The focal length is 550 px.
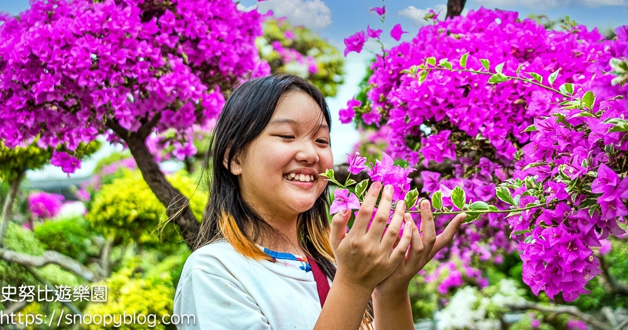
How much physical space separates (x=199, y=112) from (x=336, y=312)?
1.79 meters

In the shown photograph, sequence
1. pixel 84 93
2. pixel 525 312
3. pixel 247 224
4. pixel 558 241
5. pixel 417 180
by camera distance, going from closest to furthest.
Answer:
1. pixel 558 241
2. pixel 247 224
3. pixel 84 93
4. pixel 417 180
5. pixel 525 312

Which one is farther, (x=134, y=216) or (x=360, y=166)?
(x=134, y=216)

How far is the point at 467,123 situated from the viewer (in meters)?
1.87

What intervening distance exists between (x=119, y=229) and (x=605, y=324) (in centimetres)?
410

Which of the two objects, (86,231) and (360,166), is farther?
(86,231)

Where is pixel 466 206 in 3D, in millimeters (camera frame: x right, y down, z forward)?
(333, 91, 1212)

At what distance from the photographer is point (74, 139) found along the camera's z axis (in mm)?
2420

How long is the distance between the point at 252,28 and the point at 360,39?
689 mm

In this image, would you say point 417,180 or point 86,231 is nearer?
point 417,180

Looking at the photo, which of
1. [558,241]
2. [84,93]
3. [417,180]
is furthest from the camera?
[417,180]

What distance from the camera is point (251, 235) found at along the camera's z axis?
146 centimetres

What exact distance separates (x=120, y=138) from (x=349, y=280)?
1.84 m

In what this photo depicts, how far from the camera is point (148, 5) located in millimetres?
2502

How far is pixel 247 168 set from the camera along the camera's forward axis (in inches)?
57.5

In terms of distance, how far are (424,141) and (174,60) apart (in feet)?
3.75

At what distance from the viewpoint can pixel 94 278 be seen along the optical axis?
4.15 metres

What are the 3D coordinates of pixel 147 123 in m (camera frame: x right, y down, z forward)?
(-0.78, -0.19, 2.61)

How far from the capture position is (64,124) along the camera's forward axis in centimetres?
242

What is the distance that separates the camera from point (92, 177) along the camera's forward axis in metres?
7.17

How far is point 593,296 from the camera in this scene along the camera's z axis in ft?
14.9

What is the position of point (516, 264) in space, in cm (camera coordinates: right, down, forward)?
(215, 106, 588)

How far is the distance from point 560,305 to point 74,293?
12.3 ft
